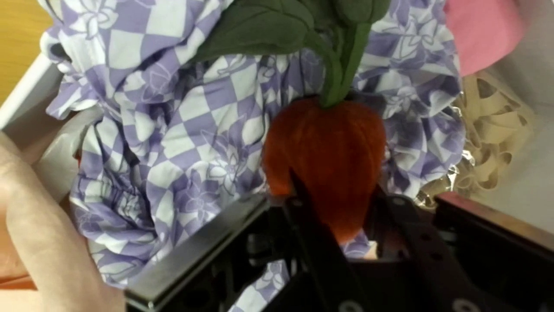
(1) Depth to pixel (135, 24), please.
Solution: Its depth is about 13.2 cm.
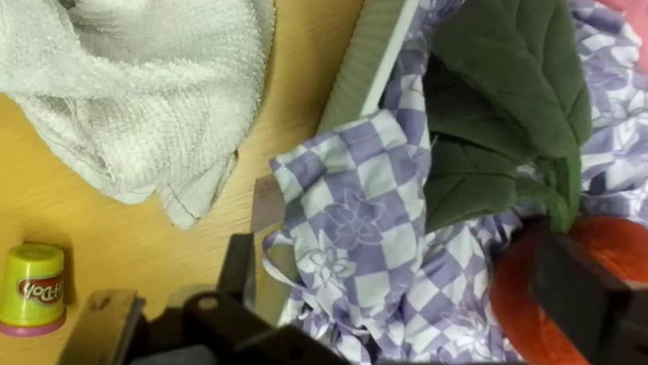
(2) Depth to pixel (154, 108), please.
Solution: Its depth is about 28.7 cm.
